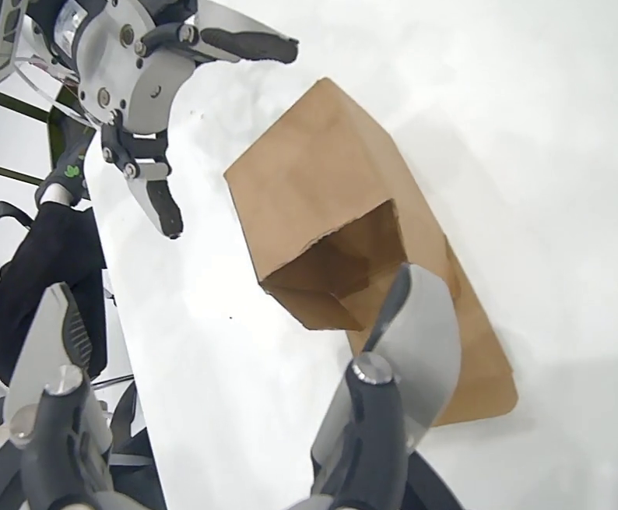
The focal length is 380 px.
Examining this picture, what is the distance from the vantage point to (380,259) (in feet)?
0.804

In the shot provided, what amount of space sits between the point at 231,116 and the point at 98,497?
1.147ft

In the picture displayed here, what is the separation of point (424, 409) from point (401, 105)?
21.6cm

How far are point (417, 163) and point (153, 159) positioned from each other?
0.549 feet

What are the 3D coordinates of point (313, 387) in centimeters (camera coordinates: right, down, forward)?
(0.3, 9.5, 26.9)

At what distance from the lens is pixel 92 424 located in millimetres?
72

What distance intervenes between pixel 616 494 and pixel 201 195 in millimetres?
356

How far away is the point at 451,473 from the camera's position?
0.211 metres

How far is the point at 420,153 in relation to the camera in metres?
0.247

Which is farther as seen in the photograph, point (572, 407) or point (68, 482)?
point (572, 407)

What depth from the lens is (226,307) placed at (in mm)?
330

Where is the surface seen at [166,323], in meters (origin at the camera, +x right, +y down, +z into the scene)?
(-0.155, 0.073, 0.381)

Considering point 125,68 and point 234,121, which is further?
point 234,121

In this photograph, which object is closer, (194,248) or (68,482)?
(68,482)

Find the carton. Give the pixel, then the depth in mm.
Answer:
(332, 225), 180 mm

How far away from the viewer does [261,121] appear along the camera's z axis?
32.9 cm

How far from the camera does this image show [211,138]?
0.368m

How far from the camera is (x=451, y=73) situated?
0.242m
